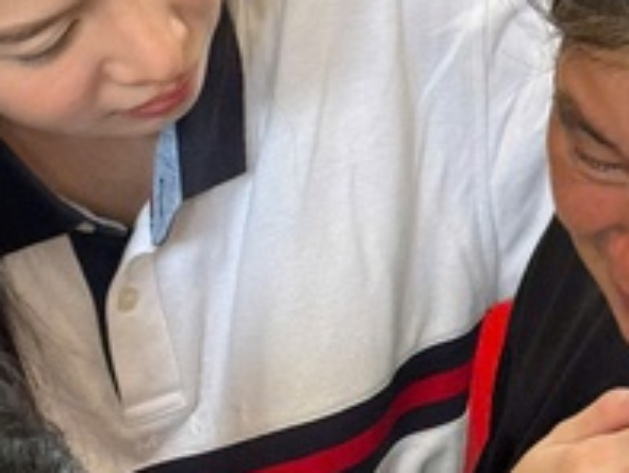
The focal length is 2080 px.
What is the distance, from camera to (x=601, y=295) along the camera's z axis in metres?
1.03

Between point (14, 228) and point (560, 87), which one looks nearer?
point (560, 87)

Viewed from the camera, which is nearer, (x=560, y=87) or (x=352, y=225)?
(x=560, y=87)

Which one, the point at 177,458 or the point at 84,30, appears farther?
the point at 177,458

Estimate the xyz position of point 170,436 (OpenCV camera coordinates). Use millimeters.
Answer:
(-82, 114, 1187)

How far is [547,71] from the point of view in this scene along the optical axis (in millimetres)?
1136

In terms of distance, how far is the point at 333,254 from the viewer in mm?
1169

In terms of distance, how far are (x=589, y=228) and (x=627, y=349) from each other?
6.3 inches

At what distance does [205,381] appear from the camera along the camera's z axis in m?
1.18

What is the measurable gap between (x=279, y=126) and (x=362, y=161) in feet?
0.16

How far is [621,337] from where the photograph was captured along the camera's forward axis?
1008mm

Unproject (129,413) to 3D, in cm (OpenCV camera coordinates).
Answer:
(-10, 10, 117)

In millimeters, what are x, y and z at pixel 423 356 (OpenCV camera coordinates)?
(63, 70, 1207)

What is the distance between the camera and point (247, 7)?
1170mm

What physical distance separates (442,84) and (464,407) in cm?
19

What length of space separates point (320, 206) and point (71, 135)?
15 cm

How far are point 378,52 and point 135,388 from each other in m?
0.23

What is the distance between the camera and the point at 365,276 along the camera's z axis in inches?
46.1

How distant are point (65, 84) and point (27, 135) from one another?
0.15m

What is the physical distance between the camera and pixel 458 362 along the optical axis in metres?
1.21

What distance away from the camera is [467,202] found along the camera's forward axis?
1.18m
